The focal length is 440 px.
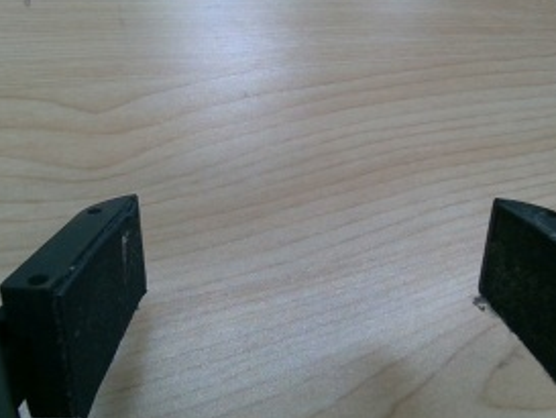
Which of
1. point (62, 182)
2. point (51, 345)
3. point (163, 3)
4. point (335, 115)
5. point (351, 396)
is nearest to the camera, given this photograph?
point (51, 345)

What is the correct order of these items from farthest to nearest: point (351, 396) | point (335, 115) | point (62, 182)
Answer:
point (335, 115), point (62, 182), point (351, 396)

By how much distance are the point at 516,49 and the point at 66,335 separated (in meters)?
0.23

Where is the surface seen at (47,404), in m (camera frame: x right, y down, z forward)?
(-0.035, 0.029, 0.065)

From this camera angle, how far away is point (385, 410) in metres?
0.10

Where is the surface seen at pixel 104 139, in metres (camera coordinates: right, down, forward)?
(-0.055, -0.022, 0.139)

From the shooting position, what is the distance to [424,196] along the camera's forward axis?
0.15 metres

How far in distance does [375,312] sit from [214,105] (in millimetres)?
89

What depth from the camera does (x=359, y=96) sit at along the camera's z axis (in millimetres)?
174

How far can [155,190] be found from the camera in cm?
13.1

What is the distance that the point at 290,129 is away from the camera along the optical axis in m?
0.16

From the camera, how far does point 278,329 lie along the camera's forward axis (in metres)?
0.11

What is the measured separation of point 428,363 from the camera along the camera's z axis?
11.4 cm

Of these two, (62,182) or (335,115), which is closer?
(62,182)

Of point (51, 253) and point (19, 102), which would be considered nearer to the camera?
point (51, 253)

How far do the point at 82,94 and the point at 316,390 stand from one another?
0.12 m

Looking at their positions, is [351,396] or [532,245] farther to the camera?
[351,396]

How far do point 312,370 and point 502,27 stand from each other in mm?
205

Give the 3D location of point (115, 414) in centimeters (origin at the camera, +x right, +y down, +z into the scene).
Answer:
(-3.6, 4.5, 9.5)

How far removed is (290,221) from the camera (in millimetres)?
133

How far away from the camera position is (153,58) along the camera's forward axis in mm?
167

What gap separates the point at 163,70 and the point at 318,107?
0.06 metres
